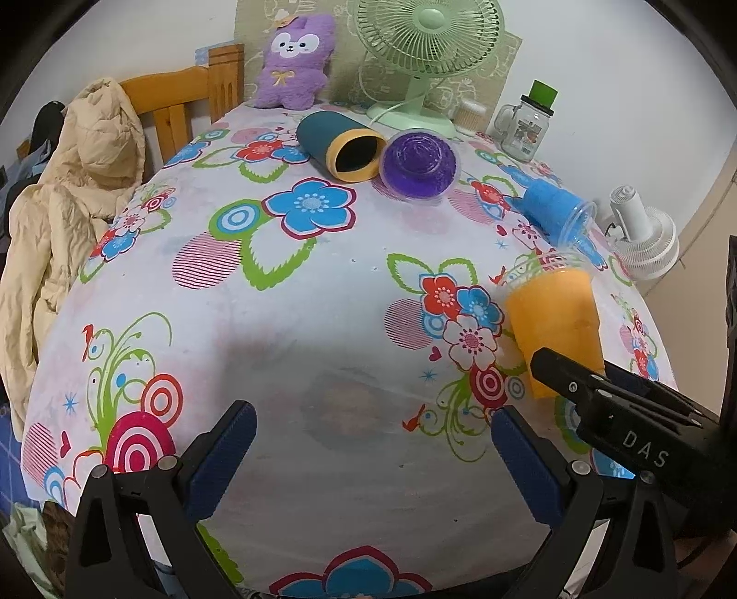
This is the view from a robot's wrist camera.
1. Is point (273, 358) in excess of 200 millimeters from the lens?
no
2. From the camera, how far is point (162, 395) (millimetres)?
126 millimeters
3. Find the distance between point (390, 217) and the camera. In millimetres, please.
243 millimeters
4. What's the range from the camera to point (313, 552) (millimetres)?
100 millimeters
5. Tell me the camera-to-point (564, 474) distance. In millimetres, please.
59 millimeters
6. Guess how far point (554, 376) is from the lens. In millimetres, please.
127 millimeters
